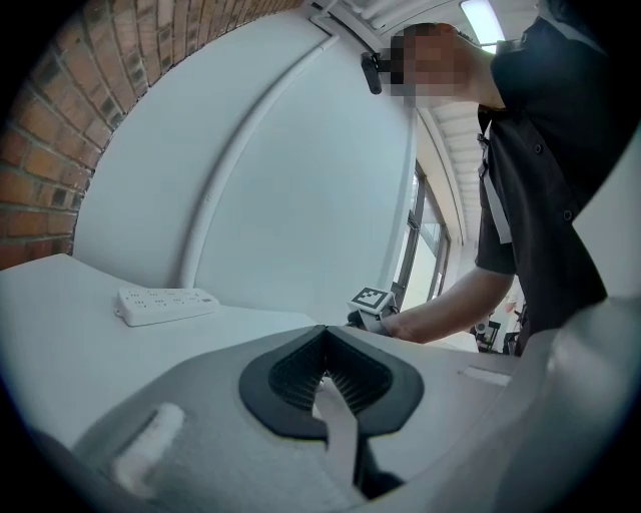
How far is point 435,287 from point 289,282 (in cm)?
336.1

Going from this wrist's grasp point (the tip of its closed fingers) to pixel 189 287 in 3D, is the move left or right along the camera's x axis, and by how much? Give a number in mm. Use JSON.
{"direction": "left", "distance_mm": 348}

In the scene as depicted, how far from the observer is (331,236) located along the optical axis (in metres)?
0.606

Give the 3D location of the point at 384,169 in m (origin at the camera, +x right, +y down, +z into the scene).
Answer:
(0.364, -0.483, 0.783)

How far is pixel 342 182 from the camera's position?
610 mm

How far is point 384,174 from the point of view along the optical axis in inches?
30.96

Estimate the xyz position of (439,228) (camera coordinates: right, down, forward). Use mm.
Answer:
(2417, -485, 2642)

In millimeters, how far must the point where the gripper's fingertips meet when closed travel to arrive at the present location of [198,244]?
395

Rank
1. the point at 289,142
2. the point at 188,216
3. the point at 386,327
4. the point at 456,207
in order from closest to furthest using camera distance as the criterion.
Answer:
the point at 386,327, the point at 188,216, the point at 289,142, the point at 456,207

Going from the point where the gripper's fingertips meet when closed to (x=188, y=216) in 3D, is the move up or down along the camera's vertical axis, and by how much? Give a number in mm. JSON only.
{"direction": "up", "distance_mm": 146}

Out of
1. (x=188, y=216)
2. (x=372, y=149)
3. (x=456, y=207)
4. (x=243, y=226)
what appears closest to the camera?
(x=188, y=216)

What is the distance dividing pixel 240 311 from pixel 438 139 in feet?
7.625

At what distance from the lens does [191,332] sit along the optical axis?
0.212 metres

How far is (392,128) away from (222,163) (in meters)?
1.089

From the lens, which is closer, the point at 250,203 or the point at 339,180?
the point at 250,203

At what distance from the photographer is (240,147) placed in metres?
0.353

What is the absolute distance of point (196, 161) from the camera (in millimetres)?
302

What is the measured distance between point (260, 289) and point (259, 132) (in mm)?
509

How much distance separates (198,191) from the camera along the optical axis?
0.320 meters

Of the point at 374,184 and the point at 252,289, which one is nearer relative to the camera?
the point at 252,289

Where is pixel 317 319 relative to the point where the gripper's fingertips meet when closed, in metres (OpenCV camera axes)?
(-0.023, 0.231, 0.504)

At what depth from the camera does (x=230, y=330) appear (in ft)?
0.937

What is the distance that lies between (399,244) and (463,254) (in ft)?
13.526

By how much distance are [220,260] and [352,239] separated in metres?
0.522

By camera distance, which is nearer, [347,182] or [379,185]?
[347,182]

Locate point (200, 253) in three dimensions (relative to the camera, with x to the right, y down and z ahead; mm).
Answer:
(-323, 4, 342)

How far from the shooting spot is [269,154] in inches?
16.73
